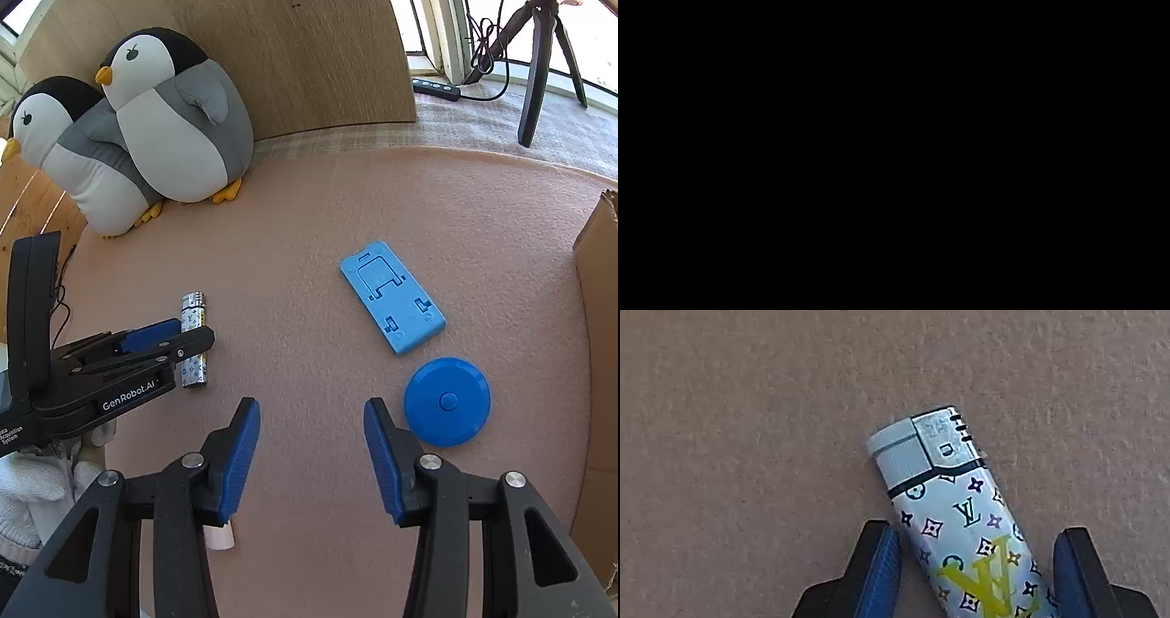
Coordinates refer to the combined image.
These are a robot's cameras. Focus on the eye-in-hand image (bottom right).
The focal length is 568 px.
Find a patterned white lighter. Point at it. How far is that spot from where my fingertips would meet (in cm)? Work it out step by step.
Where the fingertips would meet: pixel (975, 538), depth: about 13.1 cm
Patterned white lighter: pixel (978, 576), depth: about 11.6 cm
Ahead = object depth - fingertip depth = 11.6 - 13.1 = -1.5 cm
Right of the fingertips: about 0.1 cm
Down from the fingertips: about 0.5 cm
Total distance = sqrt(ahead^2 + right^2 + down^2) = sqrt((-1.5)^2 + 0.1^2 + 0.5^2) = 1.6 cm
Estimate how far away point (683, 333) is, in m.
0.136
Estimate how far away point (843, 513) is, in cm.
12.7
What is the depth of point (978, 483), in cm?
12.3
